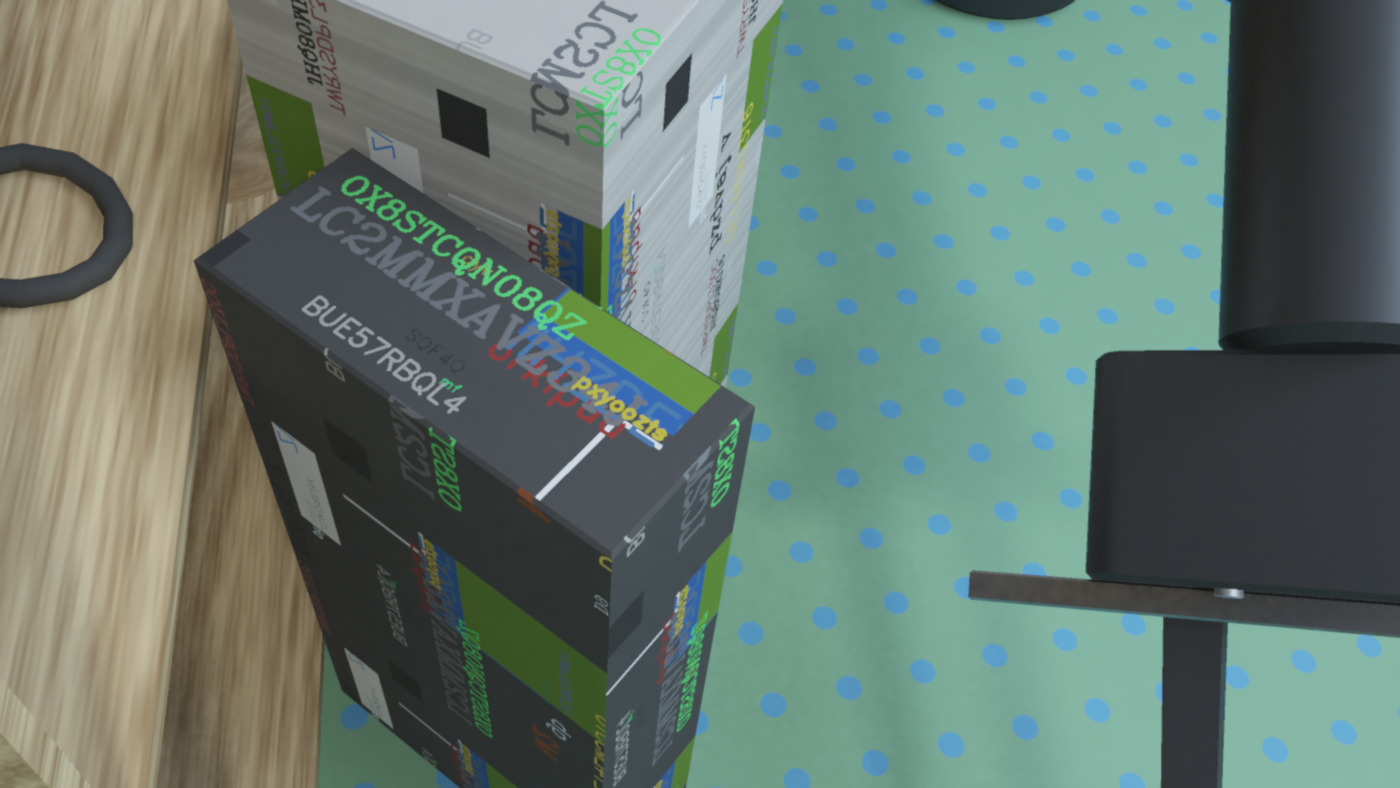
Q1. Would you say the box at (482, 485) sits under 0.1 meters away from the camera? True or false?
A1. false

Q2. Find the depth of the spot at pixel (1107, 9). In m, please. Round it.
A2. approx. 0.59 meters

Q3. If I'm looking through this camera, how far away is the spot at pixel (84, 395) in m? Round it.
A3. approx. 0.25 meters

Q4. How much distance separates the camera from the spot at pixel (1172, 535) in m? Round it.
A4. approx. 0.25 meters

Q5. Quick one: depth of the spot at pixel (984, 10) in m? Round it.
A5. approx. 0.57 meters

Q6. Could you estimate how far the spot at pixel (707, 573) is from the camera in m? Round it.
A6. approx. 0.25 meters

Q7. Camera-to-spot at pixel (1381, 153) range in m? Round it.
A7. approx. 0.23 meters

